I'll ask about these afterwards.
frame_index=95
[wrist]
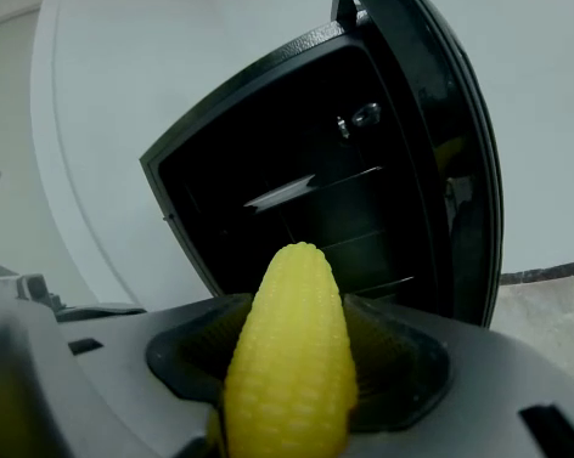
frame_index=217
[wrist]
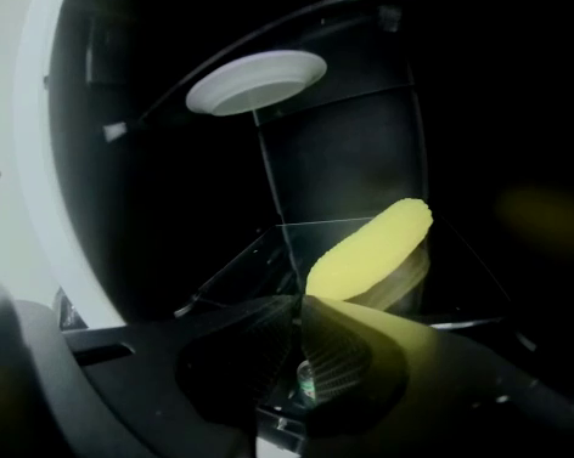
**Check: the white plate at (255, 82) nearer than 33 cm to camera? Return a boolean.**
True

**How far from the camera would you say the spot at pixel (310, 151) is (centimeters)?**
Roughly 30.3 cm

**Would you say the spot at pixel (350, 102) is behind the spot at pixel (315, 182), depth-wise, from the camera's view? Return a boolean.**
False

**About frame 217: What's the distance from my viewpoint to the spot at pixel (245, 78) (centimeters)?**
Roughly 14.6 cm

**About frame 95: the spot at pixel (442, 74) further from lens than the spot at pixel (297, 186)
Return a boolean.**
False

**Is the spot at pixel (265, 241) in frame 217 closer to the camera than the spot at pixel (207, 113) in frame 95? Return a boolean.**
False

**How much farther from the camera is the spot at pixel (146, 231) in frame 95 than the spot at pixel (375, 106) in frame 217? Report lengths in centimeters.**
30.9 cm

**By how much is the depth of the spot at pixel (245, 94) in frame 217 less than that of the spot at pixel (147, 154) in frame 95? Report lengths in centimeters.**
7.7 cm

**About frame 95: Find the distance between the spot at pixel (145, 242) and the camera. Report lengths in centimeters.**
Roughly 54.4 cm

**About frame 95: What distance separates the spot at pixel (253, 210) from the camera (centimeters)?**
Roughly 40.8 cm

